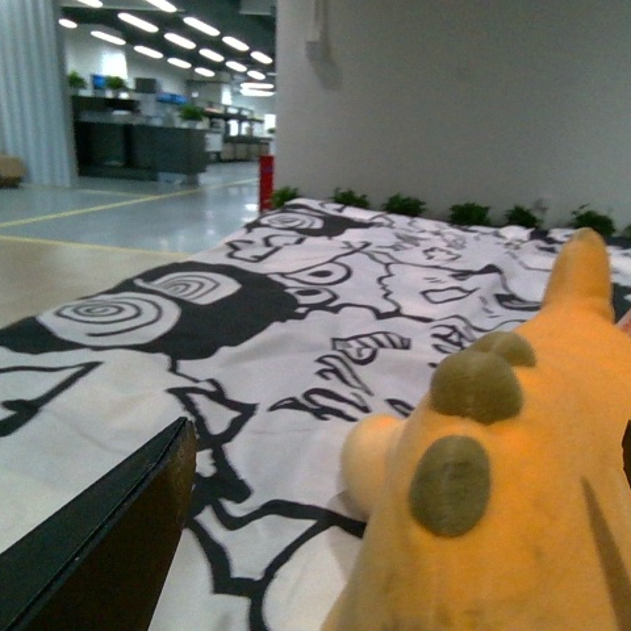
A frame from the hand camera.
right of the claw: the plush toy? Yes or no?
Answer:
yes
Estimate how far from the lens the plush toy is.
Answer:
11 centimeters
